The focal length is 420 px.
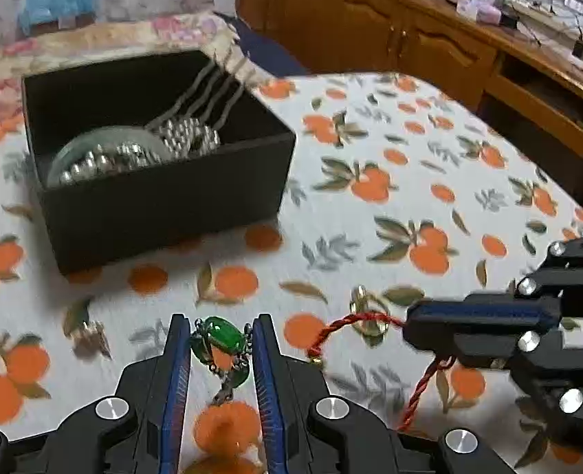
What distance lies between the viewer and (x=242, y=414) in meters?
0.16

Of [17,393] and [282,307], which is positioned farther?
[282,307]

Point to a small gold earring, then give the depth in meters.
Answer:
(89, 340), 0.168 meters

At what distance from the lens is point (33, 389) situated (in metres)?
0.14

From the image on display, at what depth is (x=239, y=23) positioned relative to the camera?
139.9 centimetres

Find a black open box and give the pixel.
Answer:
(155, 161)

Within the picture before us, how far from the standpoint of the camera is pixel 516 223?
30.2cm

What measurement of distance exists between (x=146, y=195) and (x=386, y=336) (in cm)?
13.4

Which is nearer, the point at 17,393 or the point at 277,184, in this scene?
the point at 17,393

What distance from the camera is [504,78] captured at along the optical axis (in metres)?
1.15

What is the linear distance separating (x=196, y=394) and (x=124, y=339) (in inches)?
1.63

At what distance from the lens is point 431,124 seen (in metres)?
0.39

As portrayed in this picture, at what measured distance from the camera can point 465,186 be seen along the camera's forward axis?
32.3 cm

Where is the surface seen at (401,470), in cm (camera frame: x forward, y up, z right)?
(7.1, -4.4, 2.3)

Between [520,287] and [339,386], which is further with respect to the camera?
[339,386]

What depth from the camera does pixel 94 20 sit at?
1.72 metres

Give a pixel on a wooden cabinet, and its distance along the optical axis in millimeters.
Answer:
(430,44), 1318 millimeters

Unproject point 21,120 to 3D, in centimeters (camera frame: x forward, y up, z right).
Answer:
(26.9, 9.1, -20.6)

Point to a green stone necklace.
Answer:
(221, 340)

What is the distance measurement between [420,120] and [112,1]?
194.6 centimetres

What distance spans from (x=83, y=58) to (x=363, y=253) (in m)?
1.16
